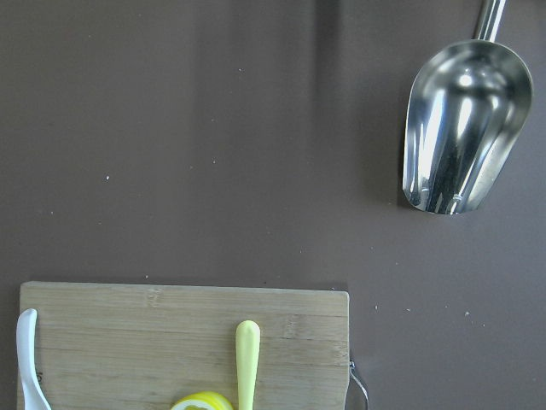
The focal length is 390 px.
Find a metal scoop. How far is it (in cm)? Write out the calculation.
Location: (471, 96)
Opposite edges: (417, 206), (498, 44)
Size in pixels = sqrt((498 - 417)^2 + (206 - 44)^2) = 181 px
Real size: about 14.9 cm
Distance = focal length * real size / size in pixels = 390 * 14.9 / 181 = 32.1 cm
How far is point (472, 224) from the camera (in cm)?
36.3
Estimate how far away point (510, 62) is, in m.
0.325
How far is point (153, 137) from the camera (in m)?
0.406
